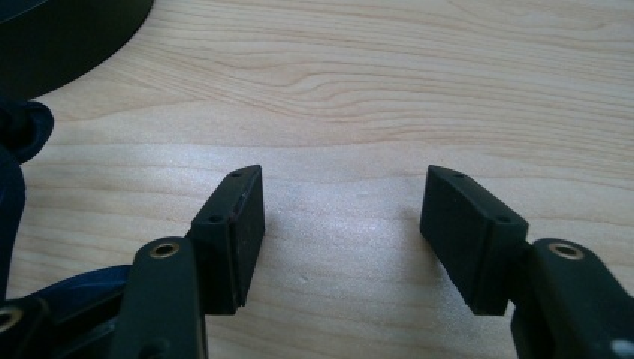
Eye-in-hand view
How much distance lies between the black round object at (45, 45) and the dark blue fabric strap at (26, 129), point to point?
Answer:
~0.054 m
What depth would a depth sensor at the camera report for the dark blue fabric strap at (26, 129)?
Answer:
~0.093 m
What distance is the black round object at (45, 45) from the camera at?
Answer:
~0.125 m
